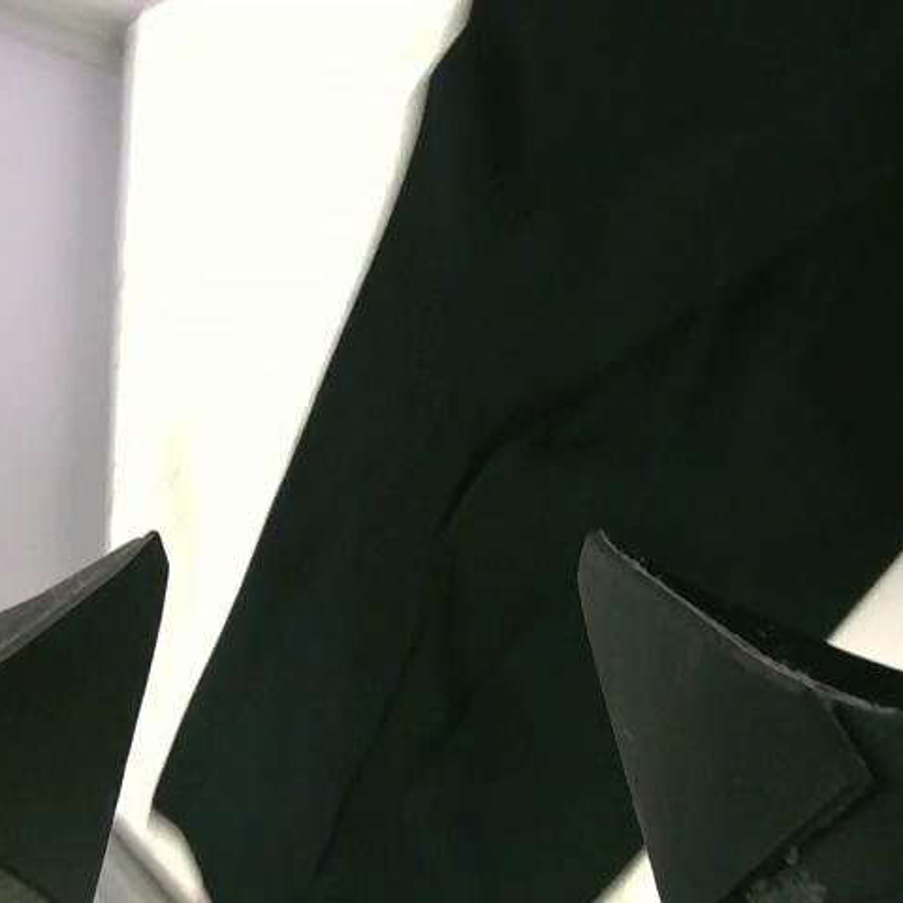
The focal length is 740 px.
(1) Say whether the black cloth at (670, 311) is left of the gripper.
Solution: No
(2) From this vantage point, how far off is the black cloth at (670, 311)? Roughly is fine. Say it as you would aloud.
Solution: Twenty-eight centimetres
